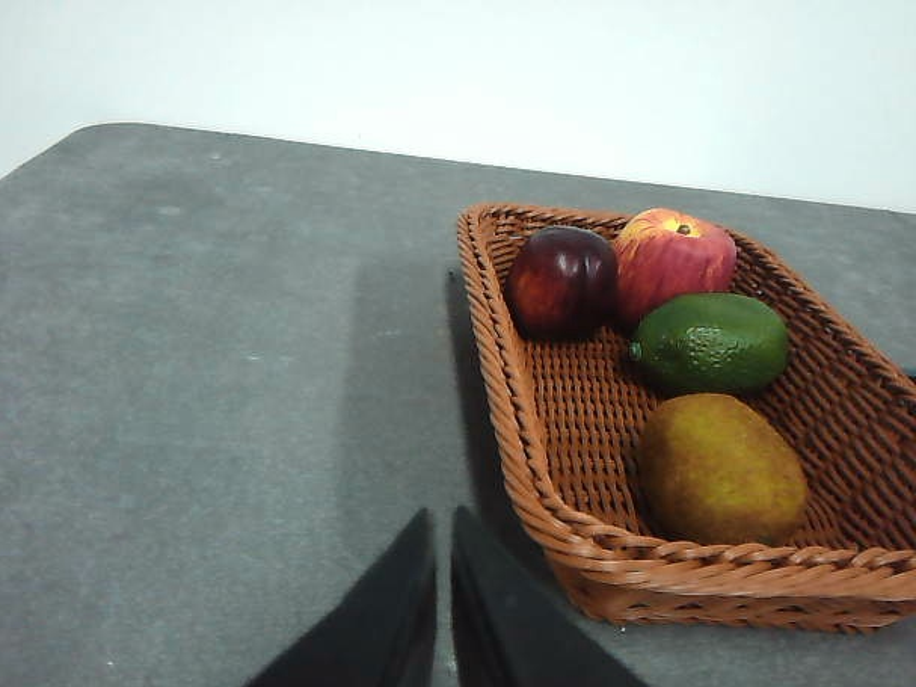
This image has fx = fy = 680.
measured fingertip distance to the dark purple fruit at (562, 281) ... 266 millimeters
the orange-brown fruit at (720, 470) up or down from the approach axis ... down
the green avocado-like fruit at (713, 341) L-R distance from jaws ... 132 millimeters right
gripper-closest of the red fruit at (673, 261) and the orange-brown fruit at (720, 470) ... the orange-brown fruit
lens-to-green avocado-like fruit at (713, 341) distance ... 340 millimeters
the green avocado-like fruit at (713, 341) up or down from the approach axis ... down
